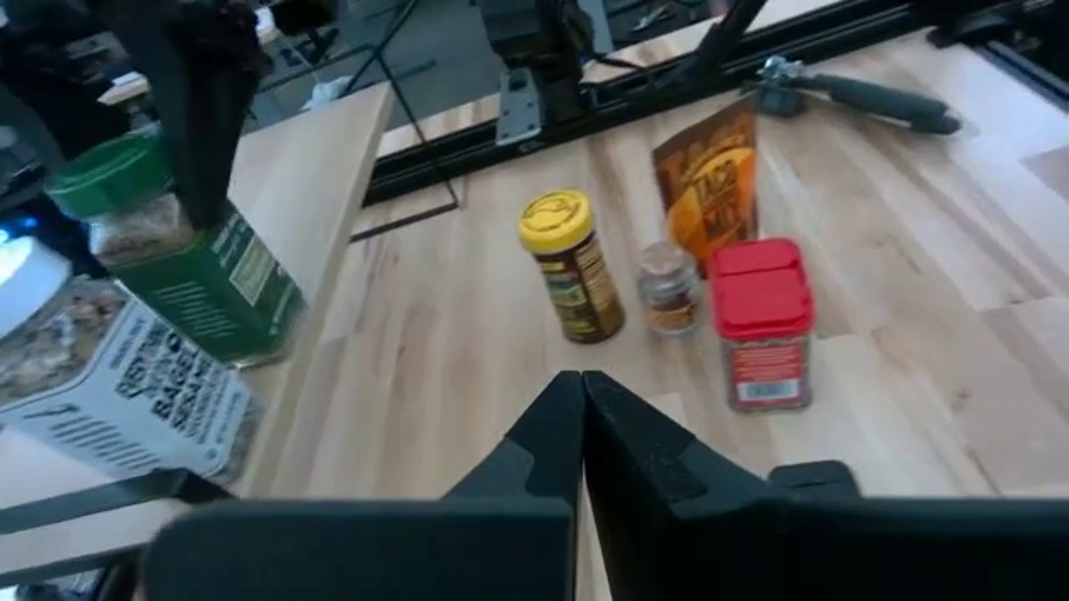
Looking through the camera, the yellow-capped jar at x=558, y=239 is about 32.6 cm away.
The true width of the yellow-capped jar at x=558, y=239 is 4.0 cm.
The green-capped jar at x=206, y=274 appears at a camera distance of 22.5 cm.
